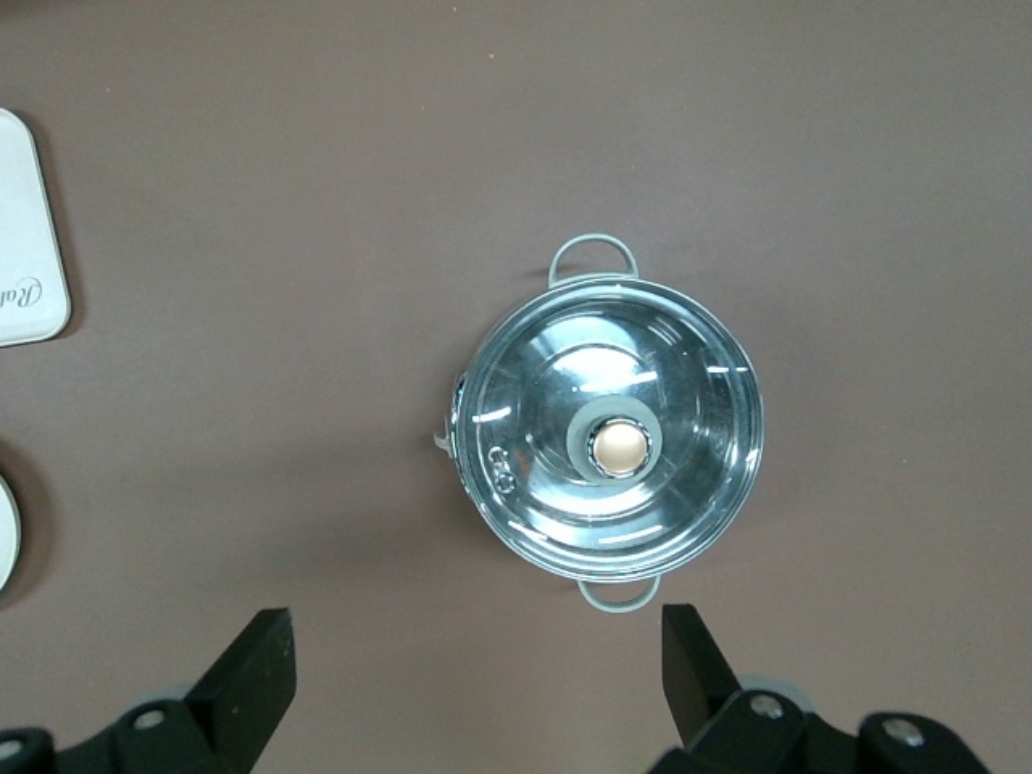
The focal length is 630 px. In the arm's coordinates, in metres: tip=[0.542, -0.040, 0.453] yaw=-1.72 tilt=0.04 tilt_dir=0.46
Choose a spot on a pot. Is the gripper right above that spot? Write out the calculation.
Pot: pixel (603, 439)
Spot straight below the gripper: (513, 419)
Offset right in the image ≈ 0.065 m
Offset up in the image ≈ 0.002 m
Image right, in the arm's axes = (cos(yaw), sin(yaw)) = (cos(-1.72), sin(-1.72)) = (-0.149, -0.989)
Image up, in the arm's axes = (-sin(yaw), cos(yaw)) = (0.989, -0.149)
Move = offset right * image right + offset up * image up = 0.065 * (-0.149, -0.989) + 0.002 * (0.989, -0.149) = (-0.008, -0.065) m
Goal = tip + move = (0.542, -0.040) + (-0.008, -0.065) = (0.534, -0.105) m
Length of the move = sqrt((-0.008)^2 + (-0.065)^2) = 0.065 m
Lined up (within 0.02 m)? 0.065 >= 0.02, so no
